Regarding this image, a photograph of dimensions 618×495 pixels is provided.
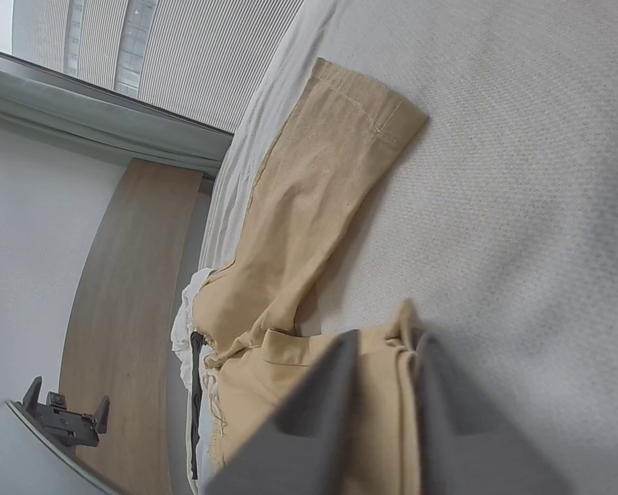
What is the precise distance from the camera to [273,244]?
244mm

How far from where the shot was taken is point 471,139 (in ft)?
0.28

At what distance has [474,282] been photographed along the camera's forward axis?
0.08 m

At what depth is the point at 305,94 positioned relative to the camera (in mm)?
301

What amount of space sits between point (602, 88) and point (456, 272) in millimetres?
77

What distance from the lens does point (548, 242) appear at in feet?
0.19

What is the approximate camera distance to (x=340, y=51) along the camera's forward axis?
0.768ft

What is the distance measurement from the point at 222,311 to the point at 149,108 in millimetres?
1354

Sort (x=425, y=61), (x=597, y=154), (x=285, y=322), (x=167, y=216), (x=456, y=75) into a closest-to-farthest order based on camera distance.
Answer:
(x=597, y=154) → (x=456, y=75) → (x=425, y=61) → (x=285, y=322) → (x=167, y=216)

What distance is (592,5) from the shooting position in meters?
0.03

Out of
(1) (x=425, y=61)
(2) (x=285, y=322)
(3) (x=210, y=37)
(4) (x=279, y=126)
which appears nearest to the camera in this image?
(1) (x=425, y=61)

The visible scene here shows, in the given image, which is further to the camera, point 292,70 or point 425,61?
point 292,70

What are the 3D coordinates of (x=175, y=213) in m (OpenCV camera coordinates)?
(-0.639, -0.137, 1.288)

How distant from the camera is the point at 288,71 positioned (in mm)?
447

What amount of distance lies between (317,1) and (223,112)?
957 millimetres

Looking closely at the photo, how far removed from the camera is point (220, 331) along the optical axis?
30.2cm

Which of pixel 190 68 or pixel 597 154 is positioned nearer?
pixel 597 154

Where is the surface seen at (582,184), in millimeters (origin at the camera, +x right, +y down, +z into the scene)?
(71, -13, 47)

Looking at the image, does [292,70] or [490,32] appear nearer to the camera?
[490,32]

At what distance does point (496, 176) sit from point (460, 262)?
0.03m

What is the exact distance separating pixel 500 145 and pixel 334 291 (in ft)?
0.40

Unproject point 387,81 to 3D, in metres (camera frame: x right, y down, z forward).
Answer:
(0.046, -0.103, 0.147)

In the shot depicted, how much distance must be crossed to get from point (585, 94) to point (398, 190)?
3.46 inches
